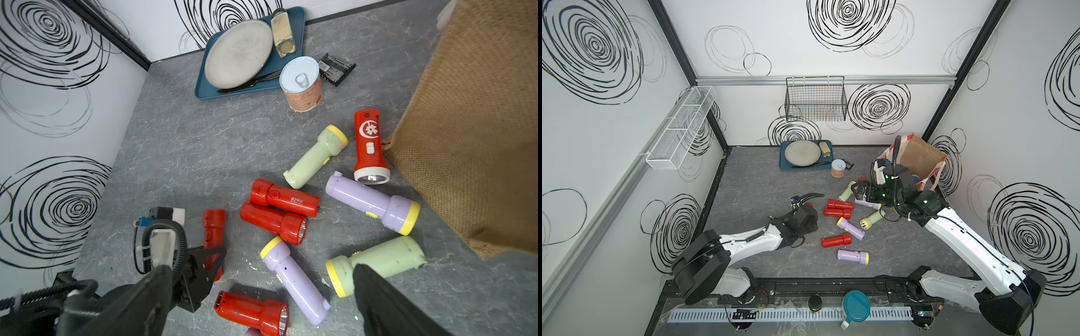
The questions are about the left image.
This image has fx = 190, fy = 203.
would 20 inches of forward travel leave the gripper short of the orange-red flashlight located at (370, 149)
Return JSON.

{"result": false}

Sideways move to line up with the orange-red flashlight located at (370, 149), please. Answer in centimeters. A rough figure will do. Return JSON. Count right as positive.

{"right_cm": 16}

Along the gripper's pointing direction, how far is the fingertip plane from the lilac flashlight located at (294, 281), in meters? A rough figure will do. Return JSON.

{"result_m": 0.12}

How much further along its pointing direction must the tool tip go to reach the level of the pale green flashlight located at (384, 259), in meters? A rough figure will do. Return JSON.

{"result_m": 0.11}

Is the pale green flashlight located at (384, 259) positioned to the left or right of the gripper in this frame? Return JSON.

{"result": "right"}

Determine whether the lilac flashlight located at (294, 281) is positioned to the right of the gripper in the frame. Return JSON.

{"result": true}

